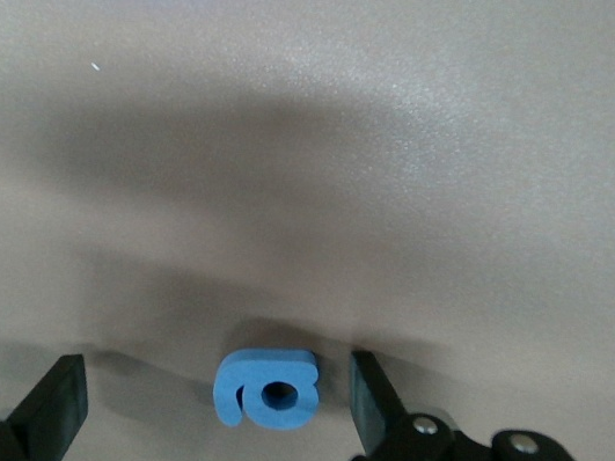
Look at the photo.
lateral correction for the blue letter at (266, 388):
Right.
